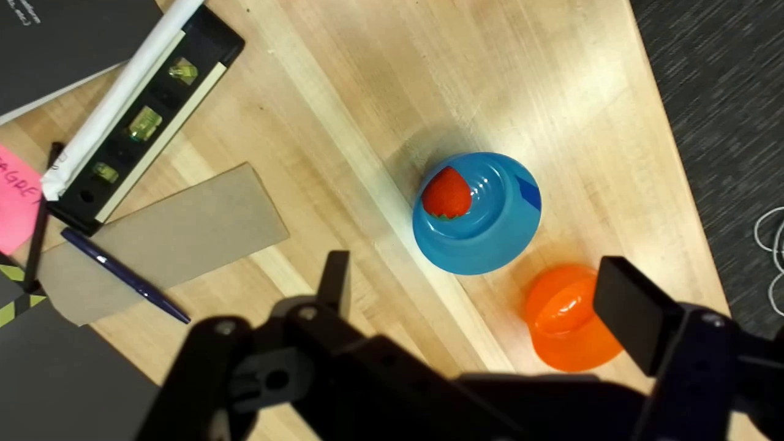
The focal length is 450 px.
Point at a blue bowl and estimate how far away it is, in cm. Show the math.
Pixel: (490, 248)
Edges: (476, 152), (476, 274)
Apparent size = 274 - 152 = 122 px
Actual size: about 11.6 cm
Distance = focal length * actual size / apparent size = 450 * 11.6 / 122 = 42.8 cm
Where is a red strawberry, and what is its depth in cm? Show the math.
Pixel: (447, 192)
Edges: (430, 214), (464, 180)
Apparent size = sqrt((464 - 430)^2 + (214 - 180)^2) = 48 px
Actual size: about 4.3 cm
Distance = focal length * actual size / apparent size = 450 * 4.3 / 48 = 40.3 cm
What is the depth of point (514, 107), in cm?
42.2
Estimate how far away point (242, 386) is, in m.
0.106
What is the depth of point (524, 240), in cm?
42.7
